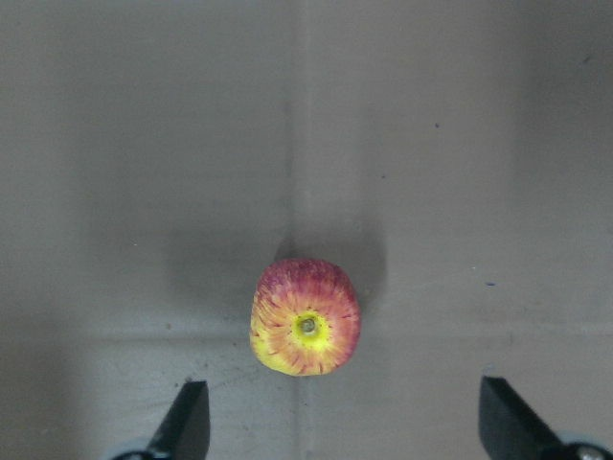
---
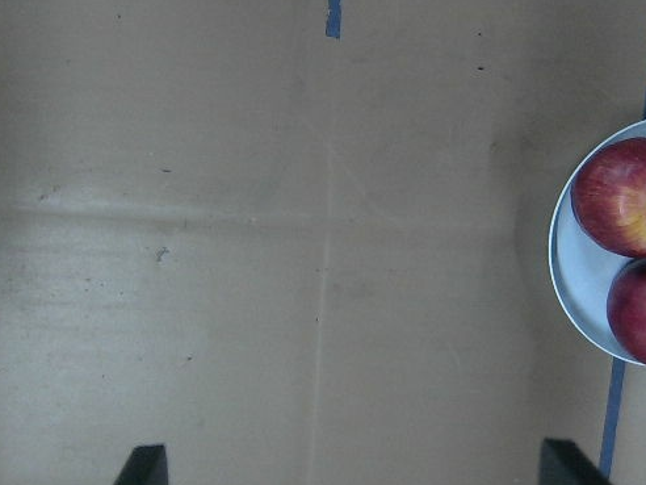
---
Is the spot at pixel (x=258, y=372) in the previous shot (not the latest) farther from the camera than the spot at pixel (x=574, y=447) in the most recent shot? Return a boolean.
true
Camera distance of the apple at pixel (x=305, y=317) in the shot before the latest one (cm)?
24.4
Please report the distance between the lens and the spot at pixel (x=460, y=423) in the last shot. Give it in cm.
47.7
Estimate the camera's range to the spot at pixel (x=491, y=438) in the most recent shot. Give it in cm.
48.0
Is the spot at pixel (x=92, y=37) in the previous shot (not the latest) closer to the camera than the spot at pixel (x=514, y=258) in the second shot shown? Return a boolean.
true
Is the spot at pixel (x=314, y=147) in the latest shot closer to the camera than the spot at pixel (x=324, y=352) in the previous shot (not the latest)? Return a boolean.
false
